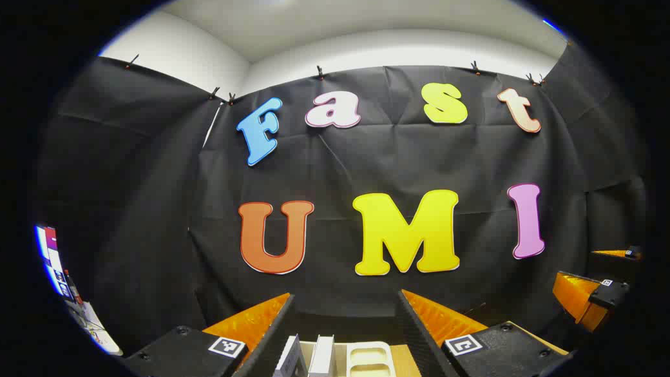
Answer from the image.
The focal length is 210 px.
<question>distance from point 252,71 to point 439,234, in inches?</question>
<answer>79.6 in</answer>
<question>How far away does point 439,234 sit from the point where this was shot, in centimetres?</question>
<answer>54.8 cm</answer>
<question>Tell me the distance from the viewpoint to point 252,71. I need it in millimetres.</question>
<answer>1503 mm</answer>
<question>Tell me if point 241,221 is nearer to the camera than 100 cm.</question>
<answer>Yes</answer>
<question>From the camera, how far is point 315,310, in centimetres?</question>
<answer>55.8 cm</answer>
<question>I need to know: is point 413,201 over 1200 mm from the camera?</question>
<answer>No</answer>
